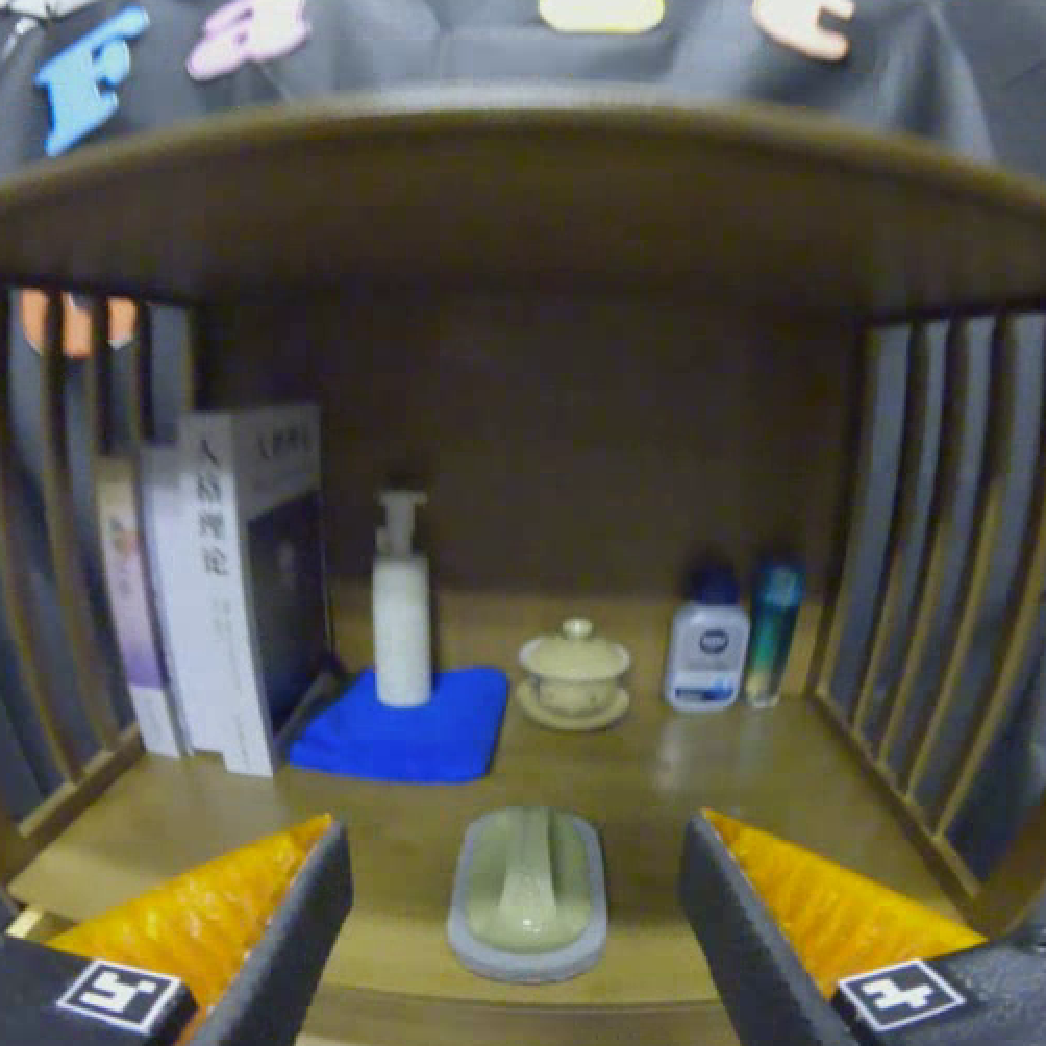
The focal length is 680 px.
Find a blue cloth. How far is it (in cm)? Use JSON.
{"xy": [371, 740], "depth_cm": 45.9}
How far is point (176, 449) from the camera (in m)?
0.354
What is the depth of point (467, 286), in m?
0.445
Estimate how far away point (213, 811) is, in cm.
37.8
